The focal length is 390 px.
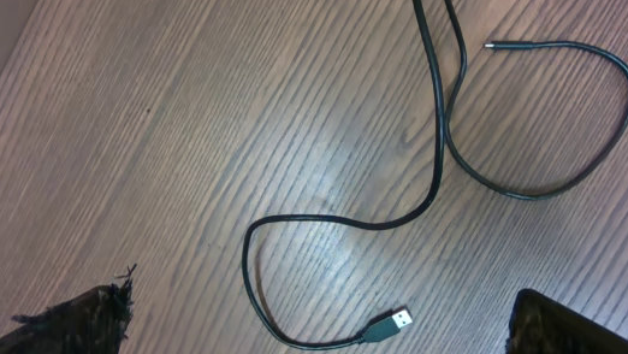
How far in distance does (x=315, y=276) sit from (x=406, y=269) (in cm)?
7.5

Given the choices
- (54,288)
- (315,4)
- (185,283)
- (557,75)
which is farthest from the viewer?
(54,288)

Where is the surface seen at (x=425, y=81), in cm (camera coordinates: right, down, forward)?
(9.1, -7.8, 31.3)

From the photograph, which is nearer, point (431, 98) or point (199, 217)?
point (431, 98)

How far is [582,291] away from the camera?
0.956ft

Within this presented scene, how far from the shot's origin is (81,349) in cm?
8.0

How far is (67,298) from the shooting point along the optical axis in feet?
1.227

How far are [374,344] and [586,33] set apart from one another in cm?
29.7

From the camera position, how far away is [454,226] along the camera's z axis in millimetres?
309

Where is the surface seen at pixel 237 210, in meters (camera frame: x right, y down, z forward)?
(-0.066, 0.029, 0.343)

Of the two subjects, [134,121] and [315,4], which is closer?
[315,4]

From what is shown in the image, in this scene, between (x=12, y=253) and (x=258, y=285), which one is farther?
(x=12, y=253)

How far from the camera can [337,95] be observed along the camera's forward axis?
12.85 inches

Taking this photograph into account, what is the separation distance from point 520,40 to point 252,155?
0.238m

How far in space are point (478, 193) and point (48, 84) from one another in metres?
0.407

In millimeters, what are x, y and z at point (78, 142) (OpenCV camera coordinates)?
(-223, -33, 372)

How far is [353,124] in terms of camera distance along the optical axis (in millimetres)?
324

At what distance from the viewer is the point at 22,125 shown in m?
0.384

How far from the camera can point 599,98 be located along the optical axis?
0.288 metres

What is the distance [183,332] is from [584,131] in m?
0.371

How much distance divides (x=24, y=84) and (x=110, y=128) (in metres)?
0.105

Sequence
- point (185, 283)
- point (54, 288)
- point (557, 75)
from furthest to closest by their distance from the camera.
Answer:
point (54, 288) > point (185, 283) > point (557, 75)

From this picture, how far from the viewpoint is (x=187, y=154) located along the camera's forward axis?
0.352 meters
